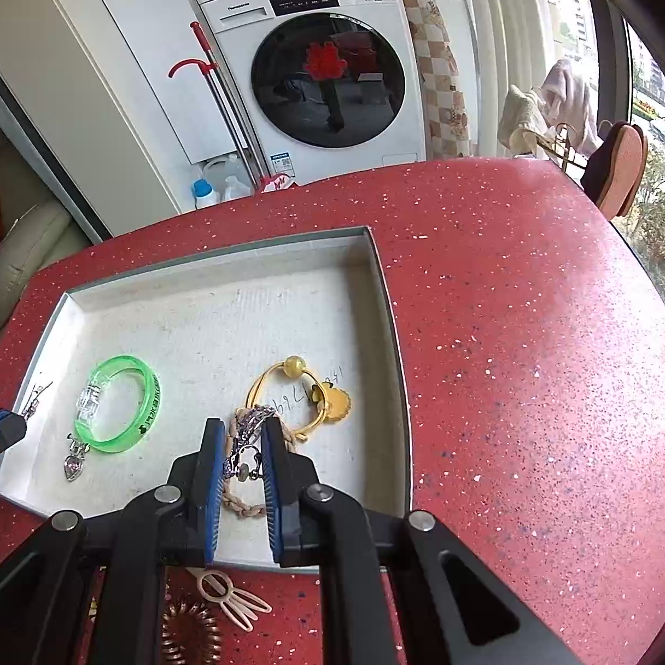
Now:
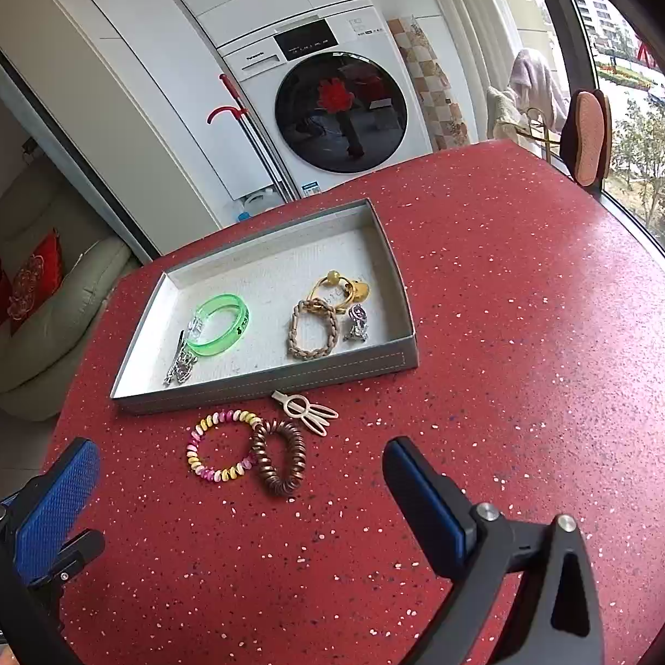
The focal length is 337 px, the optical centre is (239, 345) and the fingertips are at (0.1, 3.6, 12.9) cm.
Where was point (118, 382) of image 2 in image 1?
out of view
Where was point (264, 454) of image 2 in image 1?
[169, 640]
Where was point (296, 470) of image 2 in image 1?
[209, 662]
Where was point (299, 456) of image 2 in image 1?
[214, 648]
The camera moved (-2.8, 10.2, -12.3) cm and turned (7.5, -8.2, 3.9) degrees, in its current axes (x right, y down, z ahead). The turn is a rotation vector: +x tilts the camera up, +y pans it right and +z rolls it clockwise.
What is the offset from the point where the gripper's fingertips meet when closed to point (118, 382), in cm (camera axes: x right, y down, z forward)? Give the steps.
Match in image 1: out of view, so can't triangulate
Depth ≈ 34.3 cm
Right of the camera ≈ -12.9 cm
Down from the camera ≈ 3.9 cm
From the fingertips = (right, down, depth) - fingertips = (-12.9, 3.9, 34.3) - (0.1, 3.6, 12.9) = (-13.0, 0.3, 21.4) cm
Between the fingers? no
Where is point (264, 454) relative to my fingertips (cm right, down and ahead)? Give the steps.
Match in image 1: (169, 640)
Lens distortion: too large to triangulate
Depth ≈ 23.1 cm
Right of the camera ≈ 1.8 cm
Down from the camera ≈ 7.7 cm
From the fingertips = (right, down, depth) - fingertips = (1.8, 7.7, 23.1) - (0.1, 3.6, 12.9) = (1.7, 4.1, 10.2) cm
Between the fingers? no
